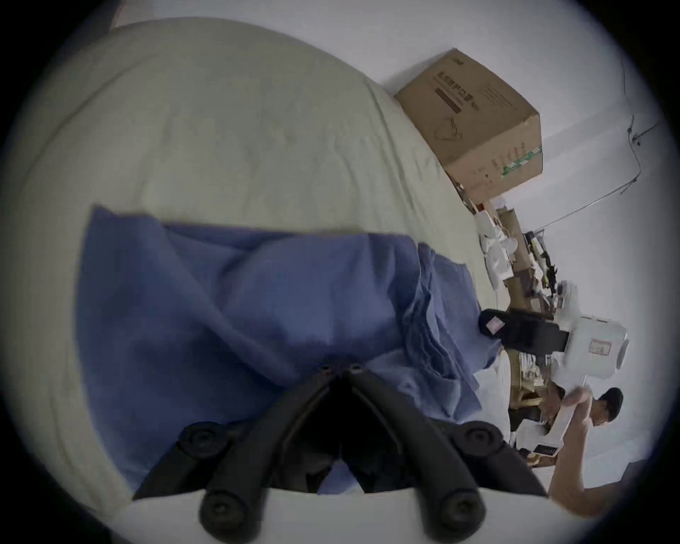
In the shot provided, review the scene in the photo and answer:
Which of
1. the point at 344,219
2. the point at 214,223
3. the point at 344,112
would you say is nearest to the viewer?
the point at 214,223

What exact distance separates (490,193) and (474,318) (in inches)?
39.85

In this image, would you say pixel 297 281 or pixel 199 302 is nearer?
pixel 199 302

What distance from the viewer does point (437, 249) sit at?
0.291 m

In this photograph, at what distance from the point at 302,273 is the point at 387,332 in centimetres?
8.1

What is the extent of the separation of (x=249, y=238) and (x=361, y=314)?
0.092 meters

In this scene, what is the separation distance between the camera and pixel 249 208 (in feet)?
0.415

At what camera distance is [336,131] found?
235 mm

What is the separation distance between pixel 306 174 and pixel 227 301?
5.24 inches

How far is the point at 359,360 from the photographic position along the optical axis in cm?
13.3

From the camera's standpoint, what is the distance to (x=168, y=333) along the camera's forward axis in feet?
0.245

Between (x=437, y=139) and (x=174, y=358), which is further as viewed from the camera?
(x=437, y=139)

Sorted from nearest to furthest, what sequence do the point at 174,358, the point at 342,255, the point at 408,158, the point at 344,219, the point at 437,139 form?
the point at 174,358, the point at 342,255, the point at 344,219, the point at 408,158, the point at 437,139

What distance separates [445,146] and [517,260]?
1208 millimetres

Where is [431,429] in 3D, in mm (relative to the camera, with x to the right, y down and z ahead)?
(29, 50, 47)

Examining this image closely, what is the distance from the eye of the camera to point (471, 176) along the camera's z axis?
70.9 centimetres

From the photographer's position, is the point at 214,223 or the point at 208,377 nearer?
the point at 208,377

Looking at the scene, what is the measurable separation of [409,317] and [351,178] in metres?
0.158

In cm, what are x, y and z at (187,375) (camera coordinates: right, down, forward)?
(-7.8, 5.2, 7.5)

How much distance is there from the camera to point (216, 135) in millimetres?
123

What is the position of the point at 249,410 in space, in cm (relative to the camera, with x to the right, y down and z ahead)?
(-5.0, 7.5, 8.6)

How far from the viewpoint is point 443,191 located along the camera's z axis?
468mm

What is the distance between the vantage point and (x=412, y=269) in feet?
0.535
